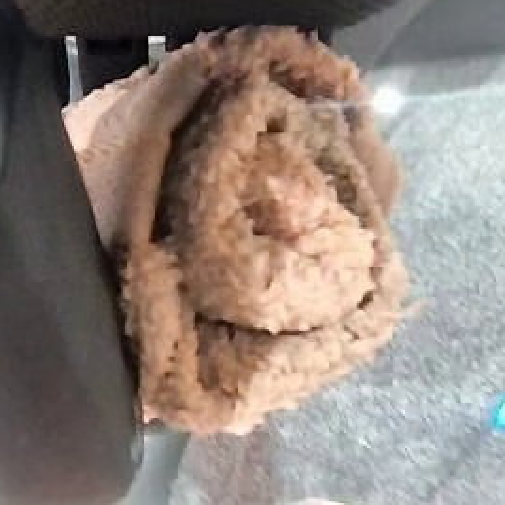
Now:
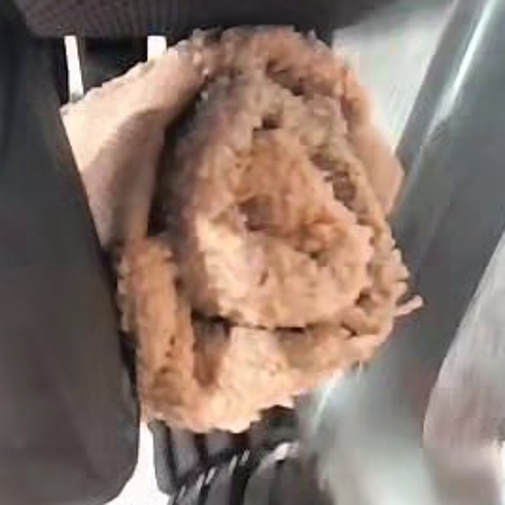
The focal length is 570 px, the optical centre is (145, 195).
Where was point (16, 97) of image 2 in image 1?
on the gripper
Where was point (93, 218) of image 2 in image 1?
moved
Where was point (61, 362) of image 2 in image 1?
on the gripper
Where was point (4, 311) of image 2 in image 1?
on the gripper
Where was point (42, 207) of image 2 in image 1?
on the gripper
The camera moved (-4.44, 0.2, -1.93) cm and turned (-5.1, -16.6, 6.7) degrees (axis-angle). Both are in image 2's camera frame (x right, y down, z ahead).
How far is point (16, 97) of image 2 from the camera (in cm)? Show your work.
In image 1: it moves with the camera, so can't triangulate
Depth by eye ≈ 6.2 cm
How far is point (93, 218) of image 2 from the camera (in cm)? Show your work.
In image 1: it moved, so can't triangulate
Depth by eye ≈ 8.3 cm
